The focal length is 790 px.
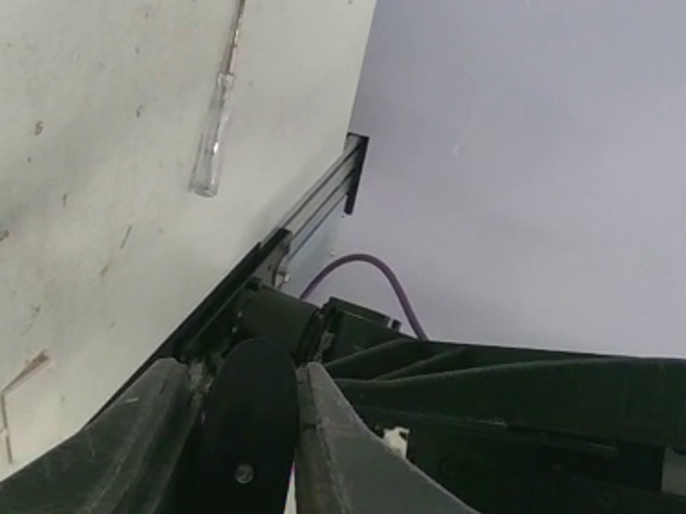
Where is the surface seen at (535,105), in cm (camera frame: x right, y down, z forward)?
(18.0, -14.3, 77.7)

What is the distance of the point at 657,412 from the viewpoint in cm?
21.1

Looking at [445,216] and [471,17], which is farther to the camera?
[445,216]

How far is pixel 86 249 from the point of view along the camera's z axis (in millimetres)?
365

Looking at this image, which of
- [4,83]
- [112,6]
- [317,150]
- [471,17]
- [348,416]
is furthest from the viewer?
[471,17]

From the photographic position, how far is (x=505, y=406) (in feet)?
0.73

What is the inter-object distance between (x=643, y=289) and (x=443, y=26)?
1.100ft

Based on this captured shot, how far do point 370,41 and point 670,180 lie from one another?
31.4 cm

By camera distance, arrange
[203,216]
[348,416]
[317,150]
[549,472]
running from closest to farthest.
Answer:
[348,416] < [549,472] < [203,216] < [317,150]

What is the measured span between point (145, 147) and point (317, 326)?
0.735ft

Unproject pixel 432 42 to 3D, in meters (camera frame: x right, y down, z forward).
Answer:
(0.084, -0.204, 0.777)

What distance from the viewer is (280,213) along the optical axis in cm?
66.1

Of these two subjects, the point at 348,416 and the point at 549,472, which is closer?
the point at 348,416

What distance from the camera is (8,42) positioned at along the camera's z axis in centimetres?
26.4

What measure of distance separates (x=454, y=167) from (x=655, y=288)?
0.777 feet

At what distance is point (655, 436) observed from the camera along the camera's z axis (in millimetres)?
211

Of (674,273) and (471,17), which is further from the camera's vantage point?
(674,273)

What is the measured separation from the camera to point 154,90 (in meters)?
0.38

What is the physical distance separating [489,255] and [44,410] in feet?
1.91

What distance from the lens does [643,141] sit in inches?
30.01

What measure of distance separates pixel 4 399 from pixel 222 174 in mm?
213

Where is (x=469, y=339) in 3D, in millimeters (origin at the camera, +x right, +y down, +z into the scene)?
(142, 95, 920)

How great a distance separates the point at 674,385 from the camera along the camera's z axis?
210mm
